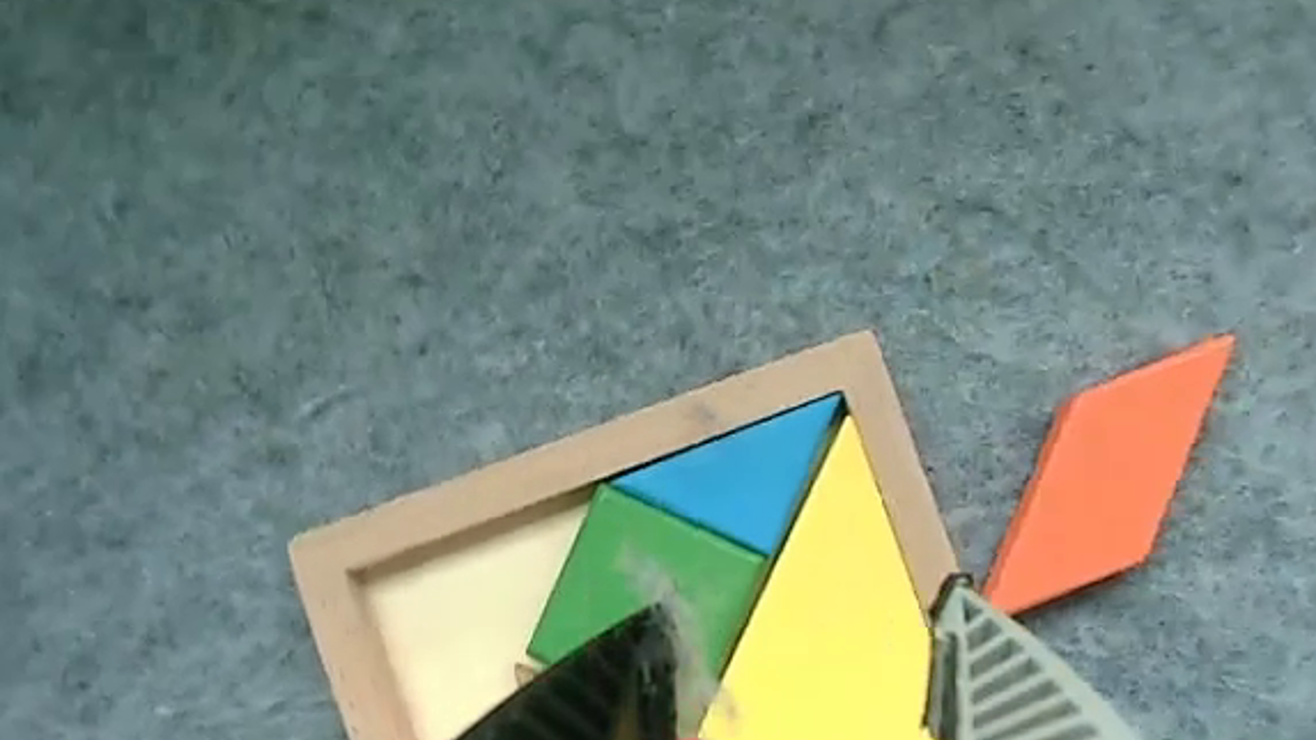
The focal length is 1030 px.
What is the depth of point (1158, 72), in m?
0.218
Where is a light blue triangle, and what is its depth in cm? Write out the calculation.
Location: (738, 486)
Edges: (725, 436), (771, 554)
Span in pixels = √((771 − 725)² + (554 − 436)²) = 127 px
Actual span ≈ 2.5 cm
Depth = focal length × actual span ÷ span in pixels = 1030 × 2.5 ÷ 127 = 20.3 cm
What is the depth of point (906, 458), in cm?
20.3
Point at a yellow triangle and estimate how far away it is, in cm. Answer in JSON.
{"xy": [830, 665], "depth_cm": 19.9}
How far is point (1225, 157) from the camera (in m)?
0.217
